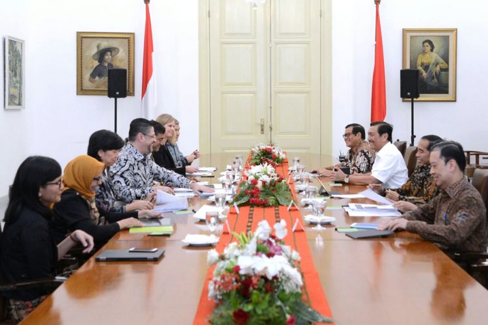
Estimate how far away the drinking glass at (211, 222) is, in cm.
386.7
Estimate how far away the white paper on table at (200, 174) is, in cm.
751.2
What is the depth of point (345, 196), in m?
5.551
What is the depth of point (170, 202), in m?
4.957
